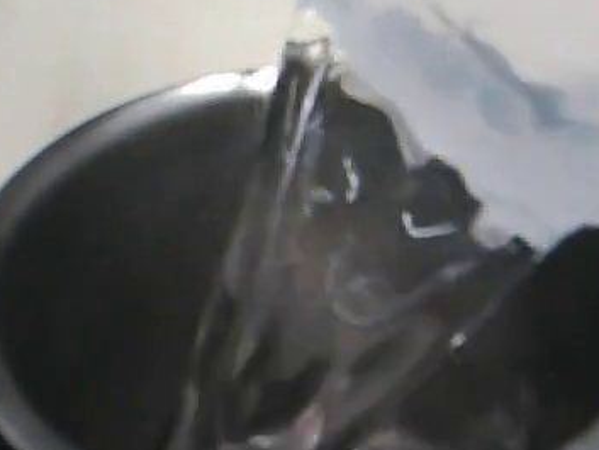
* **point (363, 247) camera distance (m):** 0.12
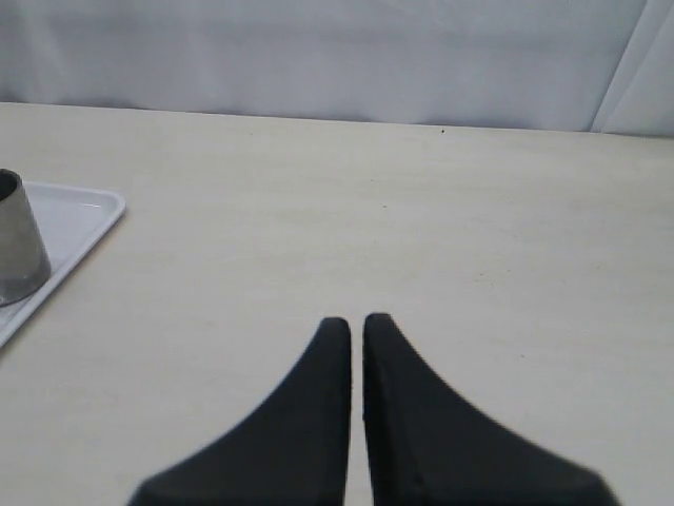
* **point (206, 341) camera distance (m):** 0.38
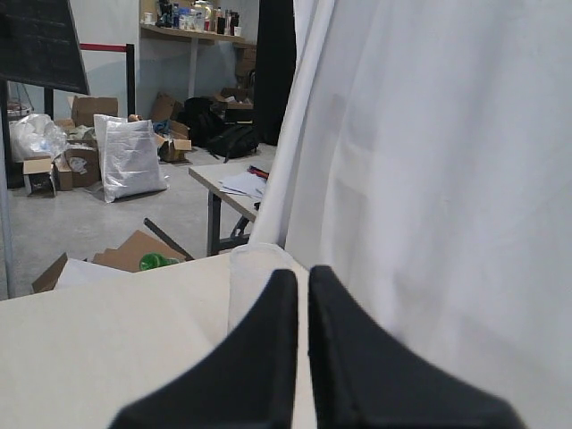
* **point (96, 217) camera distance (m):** 2.80
